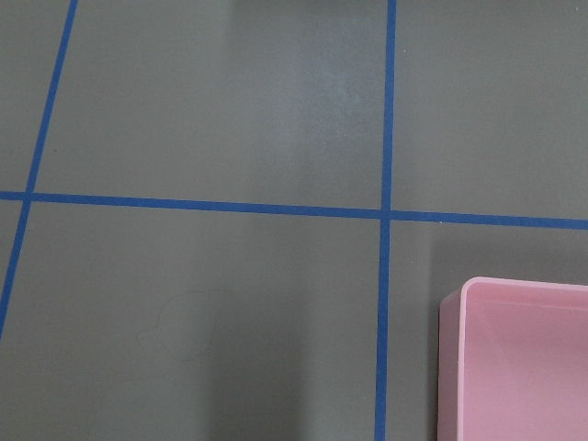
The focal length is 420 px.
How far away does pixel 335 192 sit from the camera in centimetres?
46.1

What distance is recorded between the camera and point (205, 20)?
0.52 metres

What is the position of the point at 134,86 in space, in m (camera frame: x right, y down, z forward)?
(-0.192, -0.158, 0.508)

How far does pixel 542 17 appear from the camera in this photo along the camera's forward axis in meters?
0.49

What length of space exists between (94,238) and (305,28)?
0.34 meters

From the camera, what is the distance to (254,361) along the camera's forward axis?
42.8 cm

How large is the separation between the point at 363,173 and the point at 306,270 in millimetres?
123

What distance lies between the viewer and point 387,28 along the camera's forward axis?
50.1cm

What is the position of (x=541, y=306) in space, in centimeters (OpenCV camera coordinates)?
(24.2, 8.6, 41.6)

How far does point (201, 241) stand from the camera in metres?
0.46

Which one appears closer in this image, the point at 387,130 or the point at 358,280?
the point at 358,280

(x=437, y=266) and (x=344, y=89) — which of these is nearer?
(x=437, y=266)

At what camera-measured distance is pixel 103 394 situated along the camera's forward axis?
431 mm

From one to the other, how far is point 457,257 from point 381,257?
77 millimetres

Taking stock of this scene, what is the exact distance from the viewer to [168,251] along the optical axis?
0.46 metres

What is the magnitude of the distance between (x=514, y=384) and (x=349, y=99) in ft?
1.11

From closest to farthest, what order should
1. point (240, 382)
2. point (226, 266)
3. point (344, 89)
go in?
point (240, 382)
point (226, 266)
point (344, 89)

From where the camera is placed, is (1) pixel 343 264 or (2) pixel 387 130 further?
(2) pixel 387 130

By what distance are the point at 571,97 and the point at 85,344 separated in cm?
58.5

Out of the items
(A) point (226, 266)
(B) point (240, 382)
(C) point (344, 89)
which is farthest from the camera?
(C) point (344, 89)

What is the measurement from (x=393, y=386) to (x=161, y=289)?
25.6cm

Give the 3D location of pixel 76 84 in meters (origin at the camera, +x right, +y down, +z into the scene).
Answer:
(-0.265, -0.163, 0.515)

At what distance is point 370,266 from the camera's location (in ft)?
1.44
